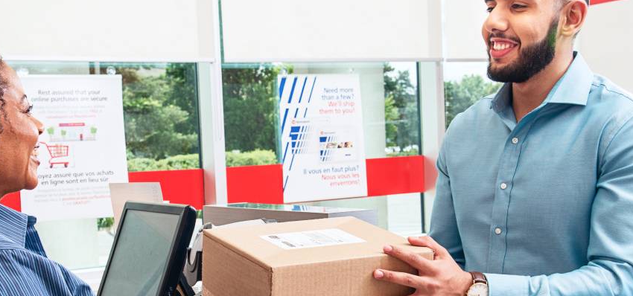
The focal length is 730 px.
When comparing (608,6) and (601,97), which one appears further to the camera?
(608,6)

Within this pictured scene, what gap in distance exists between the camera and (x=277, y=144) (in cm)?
445

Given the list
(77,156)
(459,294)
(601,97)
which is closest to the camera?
(459,294)

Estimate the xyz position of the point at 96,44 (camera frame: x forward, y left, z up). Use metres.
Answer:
(3.75, 1.14, 0.54)

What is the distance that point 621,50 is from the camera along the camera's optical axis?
4.59 metres

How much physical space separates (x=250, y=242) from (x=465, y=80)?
4.04m

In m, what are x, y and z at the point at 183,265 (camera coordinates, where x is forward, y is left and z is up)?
(1.94, 0.36, -0.31)

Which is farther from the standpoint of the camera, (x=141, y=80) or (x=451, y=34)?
(x=451, y=34)

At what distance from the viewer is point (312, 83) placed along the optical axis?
4.58 meters

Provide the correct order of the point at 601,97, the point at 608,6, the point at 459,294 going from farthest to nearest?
the point at 608,6 > the point at 601,97 > the point at 459,294

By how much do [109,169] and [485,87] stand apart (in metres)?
2.65

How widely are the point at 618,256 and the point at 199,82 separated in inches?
122

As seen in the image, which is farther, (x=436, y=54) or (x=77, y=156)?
(x=436, y=54)

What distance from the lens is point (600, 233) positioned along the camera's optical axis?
1479mm

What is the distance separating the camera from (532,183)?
163 centimetres

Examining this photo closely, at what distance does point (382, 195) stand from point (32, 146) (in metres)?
3.67

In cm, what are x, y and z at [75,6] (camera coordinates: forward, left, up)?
(369, 123, 72)

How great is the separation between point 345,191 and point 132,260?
2.62 metres

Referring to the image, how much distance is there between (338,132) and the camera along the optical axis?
4.66 metres

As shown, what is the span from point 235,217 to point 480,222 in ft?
2.59

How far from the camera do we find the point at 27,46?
3.59 metres

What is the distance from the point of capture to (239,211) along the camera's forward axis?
7.18 ft

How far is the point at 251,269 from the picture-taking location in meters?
1.16
